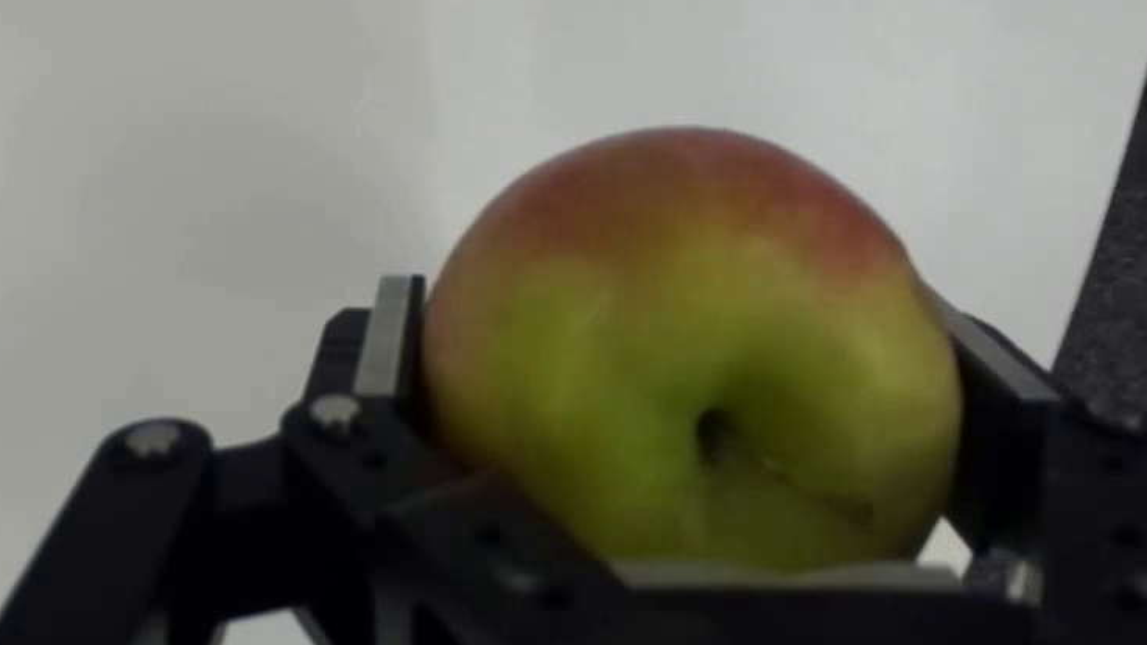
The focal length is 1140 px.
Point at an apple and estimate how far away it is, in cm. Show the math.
Pixel: (683, 341)
Edges: (425, 327), (954, 365)
Size in the image = √((954 - 425)² + (365 - 327)²) = 530 px
True size ≈ 6.2 cm
Distance from the camera = focal length × true size / size in the image = 1140 × 6.2 / 530 = 13.3 cm
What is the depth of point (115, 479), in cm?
11.1
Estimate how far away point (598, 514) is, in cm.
12.5
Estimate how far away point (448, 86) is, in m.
0.23
